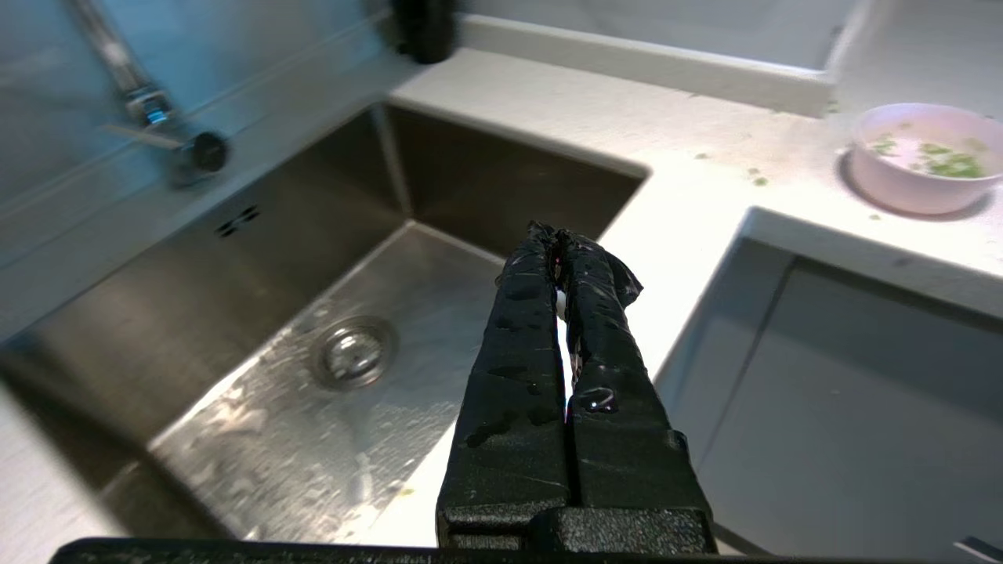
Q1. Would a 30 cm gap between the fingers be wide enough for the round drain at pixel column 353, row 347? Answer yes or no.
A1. yes

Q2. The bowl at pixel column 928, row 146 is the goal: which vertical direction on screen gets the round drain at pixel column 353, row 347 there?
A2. up

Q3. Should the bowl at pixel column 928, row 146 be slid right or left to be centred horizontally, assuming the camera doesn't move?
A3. left

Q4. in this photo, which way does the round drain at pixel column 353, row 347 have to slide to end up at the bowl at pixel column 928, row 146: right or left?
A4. right

